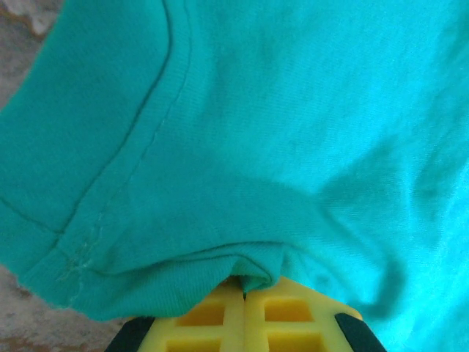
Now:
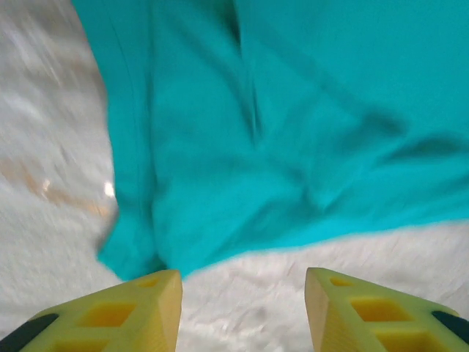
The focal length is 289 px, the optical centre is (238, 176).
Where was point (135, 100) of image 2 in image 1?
[238, 106]
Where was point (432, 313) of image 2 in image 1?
on the gripper
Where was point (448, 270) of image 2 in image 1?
out of view
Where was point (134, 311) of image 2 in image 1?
on the gripper
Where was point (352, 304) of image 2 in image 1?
on the gripper
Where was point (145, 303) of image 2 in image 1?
on the gripper
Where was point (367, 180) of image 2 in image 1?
out of view
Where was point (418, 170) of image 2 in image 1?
out of view
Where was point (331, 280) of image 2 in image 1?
on the gripper
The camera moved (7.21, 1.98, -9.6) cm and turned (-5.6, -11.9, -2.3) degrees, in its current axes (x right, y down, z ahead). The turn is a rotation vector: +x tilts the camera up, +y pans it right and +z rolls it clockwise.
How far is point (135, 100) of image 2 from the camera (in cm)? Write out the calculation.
In image 1: (238, 106)
Lens distortion: small
Corrected for the turn = (238, 106) rotated by (5.6, 11.9, 2.3) degrees = (303, 74)
Parallax in x = 303 − 135 = 168 px
Pixels from centre = 303 − 238 = 65 px
Depth = (focal length × move right − pixels from centre × move ahead) ÷ parallax = (289 × 7.21 − 65 × (-9.6)) ÷ 168 = (2083.69 − (-624)) ÷ 168 = 2707.69 ÷ 168 = 16.1 cm
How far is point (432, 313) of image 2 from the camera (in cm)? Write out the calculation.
In image 1: it moves with the camera, so can't triangulate
Depth ≈ 6.1 cm
